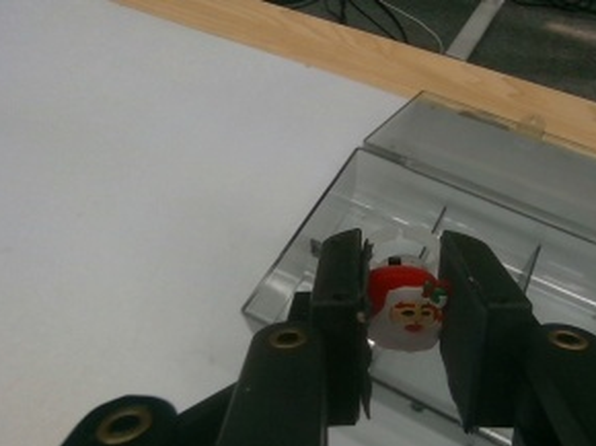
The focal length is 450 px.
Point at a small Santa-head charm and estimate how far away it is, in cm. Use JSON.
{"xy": [407, 292], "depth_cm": 9.2}
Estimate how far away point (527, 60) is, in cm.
148.7
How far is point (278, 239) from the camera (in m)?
0.286
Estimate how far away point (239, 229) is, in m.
0.288
